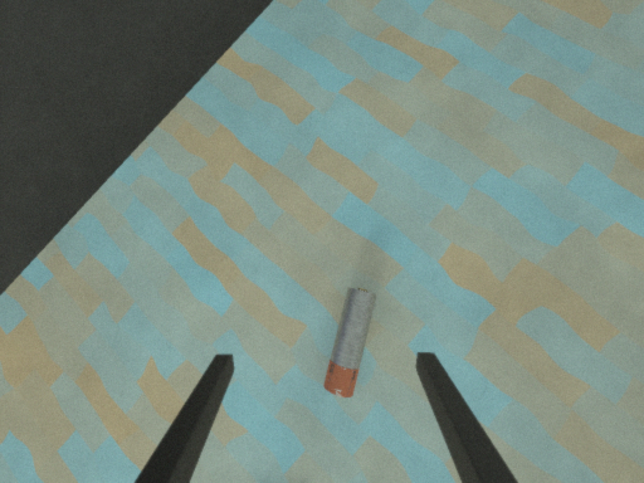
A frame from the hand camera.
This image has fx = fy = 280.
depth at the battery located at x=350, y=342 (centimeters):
18.7
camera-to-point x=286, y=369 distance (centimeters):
21.0
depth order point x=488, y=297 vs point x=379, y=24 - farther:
point x=379, y=24
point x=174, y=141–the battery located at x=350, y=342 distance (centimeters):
23.6
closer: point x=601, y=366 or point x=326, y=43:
point x=601, y=366
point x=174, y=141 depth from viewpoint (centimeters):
26.1
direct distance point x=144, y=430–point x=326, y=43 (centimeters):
35.9
